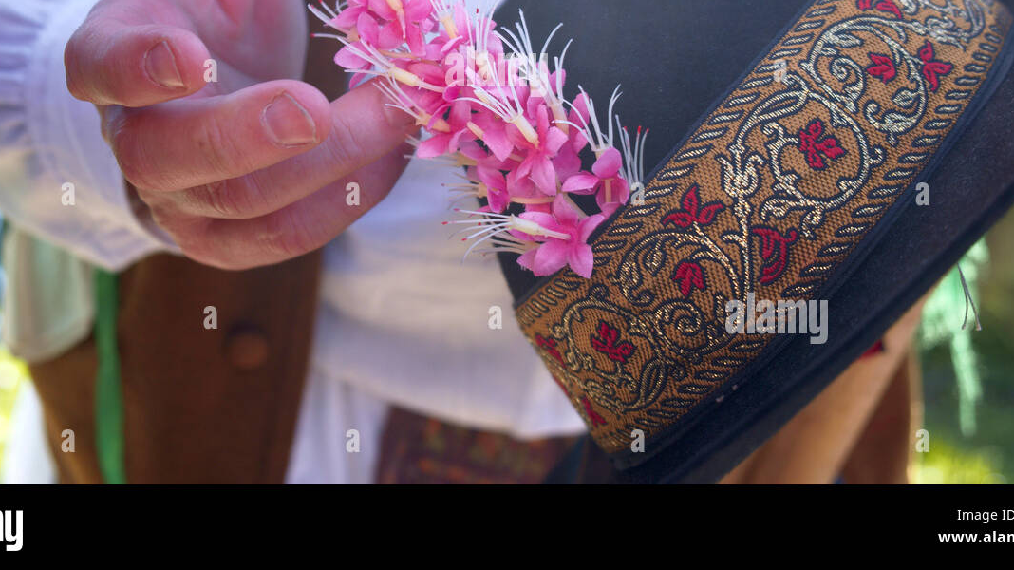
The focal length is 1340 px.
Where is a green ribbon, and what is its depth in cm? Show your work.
Position in the image: (106, 379)
Edge pixels: (100, 268), (112, 483)
Size in the image = sqrt((112 - 100)**2 + (483 - 268)**2) = 215 px
Actual size ~ 8.1 cm
Distance = focal length * actual size / size in the image = 1340 * 8.1 / 215 = 50.5 cm
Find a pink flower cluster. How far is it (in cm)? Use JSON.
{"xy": [483, 106], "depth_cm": 33.2}
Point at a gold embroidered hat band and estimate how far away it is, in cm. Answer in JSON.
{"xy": [768, 198], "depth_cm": 33.4}
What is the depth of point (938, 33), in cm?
35.6
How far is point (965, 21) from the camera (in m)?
0.364
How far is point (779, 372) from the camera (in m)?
0.341
